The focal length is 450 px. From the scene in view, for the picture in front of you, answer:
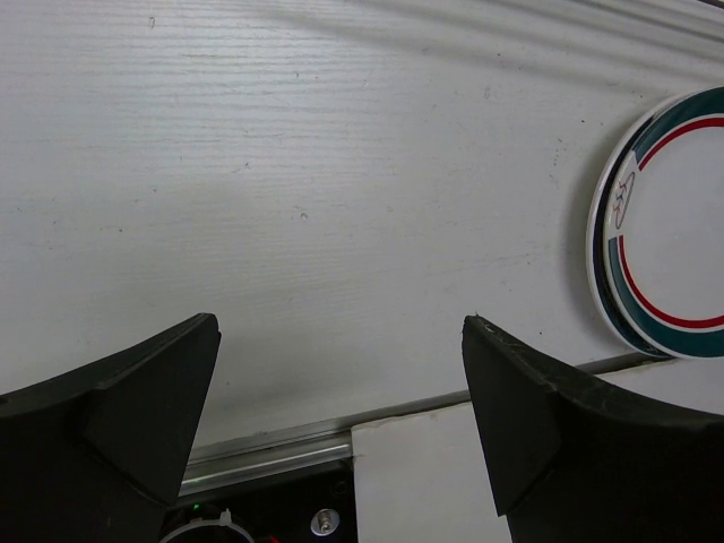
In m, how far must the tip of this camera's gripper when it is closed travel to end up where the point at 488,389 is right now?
0.053

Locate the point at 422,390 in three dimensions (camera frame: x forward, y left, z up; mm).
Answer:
(308, -48, -80)

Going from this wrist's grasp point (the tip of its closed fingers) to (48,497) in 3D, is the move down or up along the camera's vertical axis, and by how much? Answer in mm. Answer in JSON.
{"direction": "down", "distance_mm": 18}

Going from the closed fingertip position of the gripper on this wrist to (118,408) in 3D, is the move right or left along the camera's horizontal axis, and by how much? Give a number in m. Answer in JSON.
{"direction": "left", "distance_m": 0.042}

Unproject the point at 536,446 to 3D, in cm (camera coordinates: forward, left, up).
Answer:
(8.8, -3.7, -3.4)

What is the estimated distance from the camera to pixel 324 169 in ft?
0.855

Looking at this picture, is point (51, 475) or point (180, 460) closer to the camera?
point (51, 475)

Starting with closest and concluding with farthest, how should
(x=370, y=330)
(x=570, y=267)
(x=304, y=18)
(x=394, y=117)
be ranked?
(x=304, y=18)
(x=394, y=117)
(x=370, y=330)
(x=570, y=267)

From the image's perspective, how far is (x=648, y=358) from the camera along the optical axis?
1.219 feet

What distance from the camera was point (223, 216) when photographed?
0.814 ft

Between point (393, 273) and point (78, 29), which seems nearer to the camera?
point (78, 29)

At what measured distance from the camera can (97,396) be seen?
82mm

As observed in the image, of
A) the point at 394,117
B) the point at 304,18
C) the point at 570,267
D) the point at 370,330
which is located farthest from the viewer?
the point at 570,267

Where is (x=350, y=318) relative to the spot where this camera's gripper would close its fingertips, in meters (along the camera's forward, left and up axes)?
(0.133, -0.003, -0.010)

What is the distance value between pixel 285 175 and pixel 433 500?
24.8 cm

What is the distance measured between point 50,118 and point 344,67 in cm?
15.5

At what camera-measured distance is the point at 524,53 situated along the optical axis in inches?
11.28

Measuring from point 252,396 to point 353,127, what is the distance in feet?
0.568

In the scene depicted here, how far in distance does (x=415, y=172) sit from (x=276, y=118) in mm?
91

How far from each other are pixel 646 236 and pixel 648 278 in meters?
0.034

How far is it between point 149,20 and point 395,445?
0.288m

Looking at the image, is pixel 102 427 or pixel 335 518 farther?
pixel 335 518

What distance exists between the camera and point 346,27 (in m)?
0.250

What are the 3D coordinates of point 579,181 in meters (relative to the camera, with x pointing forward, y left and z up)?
(0.317, -0.163, 0.068)

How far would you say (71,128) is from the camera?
21.9 centimetres

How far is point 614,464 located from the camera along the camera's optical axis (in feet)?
0.204

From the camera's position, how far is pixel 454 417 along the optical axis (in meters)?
0.314
